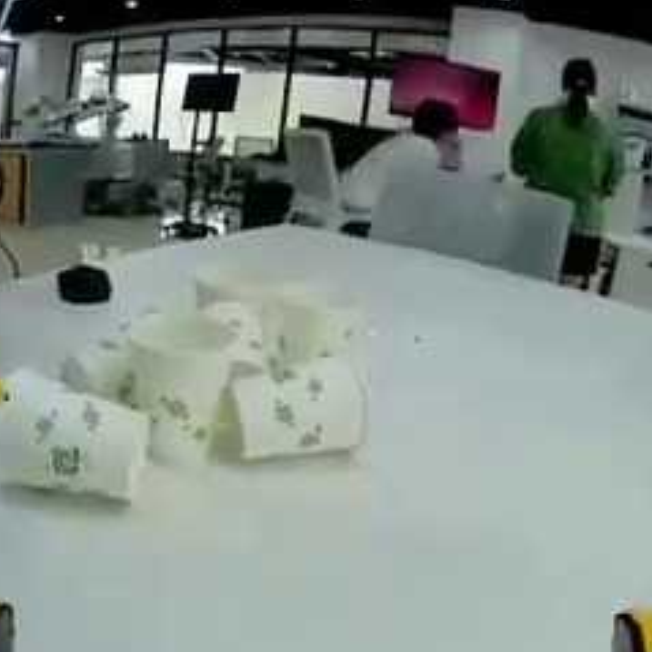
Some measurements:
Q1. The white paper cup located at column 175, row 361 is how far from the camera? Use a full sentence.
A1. The distance between the camera and the white paper cup located at column 175, row 361 comes out to 34.0 cm.

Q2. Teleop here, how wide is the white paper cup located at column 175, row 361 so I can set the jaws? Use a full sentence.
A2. The true width of the white paper cup located at column 175, row 361 is 5.6 cm.

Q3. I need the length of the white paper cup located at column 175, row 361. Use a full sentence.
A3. Measured along its longest side, the white paper cup located at column 175, row 361 is about 10.2 cm.

